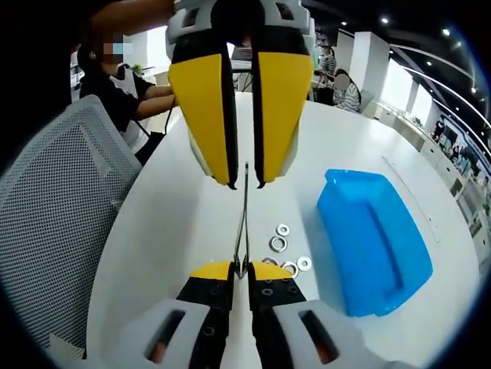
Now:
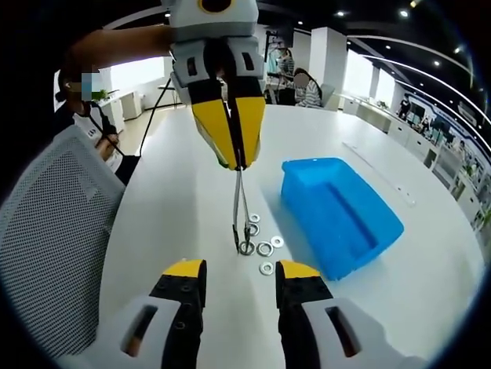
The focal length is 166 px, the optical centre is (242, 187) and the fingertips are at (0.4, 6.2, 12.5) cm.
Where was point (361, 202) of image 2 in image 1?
[398, 230]
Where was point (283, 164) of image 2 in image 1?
[327, 172]
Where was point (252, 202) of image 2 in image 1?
[284, 211]
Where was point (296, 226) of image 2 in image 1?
[328, 248]
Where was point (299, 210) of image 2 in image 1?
[333, 229]
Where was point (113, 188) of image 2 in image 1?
[128, 168]
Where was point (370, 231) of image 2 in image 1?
[400, 267]
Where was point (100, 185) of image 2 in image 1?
[114, 163]
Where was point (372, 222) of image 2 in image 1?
[405, 257]
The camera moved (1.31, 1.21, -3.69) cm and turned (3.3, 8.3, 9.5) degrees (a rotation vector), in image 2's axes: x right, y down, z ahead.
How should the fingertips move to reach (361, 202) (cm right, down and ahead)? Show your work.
Match in image 1: (398, 230)
Lens distortion: too large to triangulate
Depth ≈ 20.7 cm
Right of the camera ≈ 18.4 cm
Down from the camera ≈ 2.3 cm
From the fingertips = (right, down, depth) − fingertips = (18.4, 2.3, 20.7) − (0.4, 6.2, 12.5) = (18.0, -3.9, 8.2) cm
Between the fingers? no
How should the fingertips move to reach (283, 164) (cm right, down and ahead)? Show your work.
Match in image 1: (327, 172)
Lens distortion: too large to triangulate
Depth ≈ 22.4 cm
Right of the camera ≈ 5.7 cm
Down from the camera ≈ -3.2 cm
From the fingertips = (right, down, depth) − fingertips = (5.7, -3.2, 22.4) − (0.4, 6.2, 12.5) = (5.3, -9.4, 9.9) cm
Between the fingers? no
